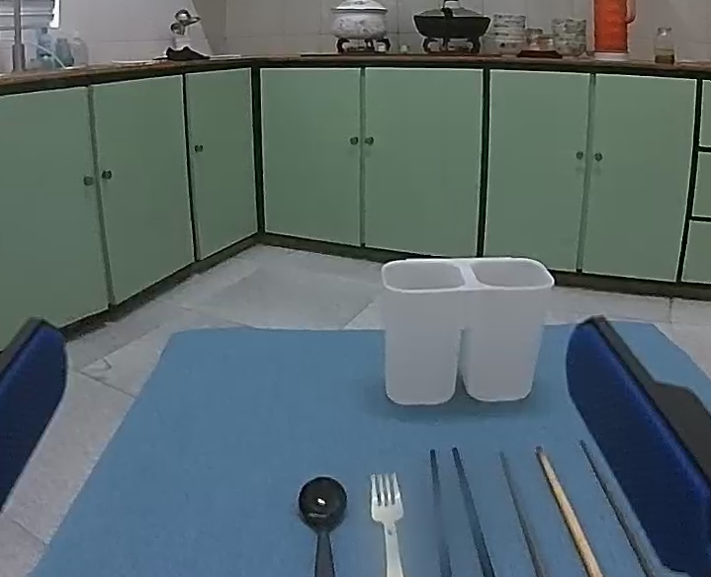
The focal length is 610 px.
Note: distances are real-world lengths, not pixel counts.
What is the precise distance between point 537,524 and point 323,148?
204.4 centimetres

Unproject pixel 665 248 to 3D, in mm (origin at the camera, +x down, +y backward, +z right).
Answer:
(-91, -1886, 1055)

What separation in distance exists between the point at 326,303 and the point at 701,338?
1224mm

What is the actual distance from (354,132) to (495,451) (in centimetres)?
187.6

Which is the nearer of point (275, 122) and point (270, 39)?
point (275, 122)

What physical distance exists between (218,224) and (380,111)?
75.6cm

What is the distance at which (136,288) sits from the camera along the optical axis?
1917 millimetres

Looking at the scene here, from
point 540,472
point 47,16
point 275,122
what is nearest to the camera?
point 540,472

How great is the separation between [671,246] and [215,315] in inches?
60.46

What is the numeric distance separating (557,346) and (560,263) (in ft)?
4.885

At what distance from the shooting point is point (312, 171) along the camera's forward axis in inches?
93.31

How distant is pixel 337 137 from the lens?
89.41 inches

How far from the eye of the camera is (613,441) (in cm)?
10.0

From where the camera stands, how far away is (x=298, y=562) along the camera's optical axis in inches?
15.33

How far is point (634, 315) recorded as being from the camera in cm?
185.4

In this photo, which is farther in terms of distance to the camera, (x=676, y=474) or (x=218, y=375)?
(x=218, y=375)

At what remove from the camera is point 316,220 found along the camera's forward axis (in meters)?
2.450

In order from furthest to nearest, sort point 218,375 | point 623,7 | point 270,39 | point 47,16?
1. point 270,39
2. point 47,16
3. point 623,7
4. point 218,375

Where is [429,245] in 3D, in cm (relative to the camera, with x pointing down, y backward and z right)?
(-15.7, -226.9, 27.8)

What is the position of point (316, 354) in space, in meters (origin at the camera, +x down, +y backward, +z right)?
(0.073, -0.671, -0.042)

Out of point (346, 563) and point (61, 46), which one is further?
point (61, 46)

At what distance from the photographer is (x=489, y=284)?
579mm

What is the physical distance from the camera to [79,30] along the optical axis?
2.068 metres
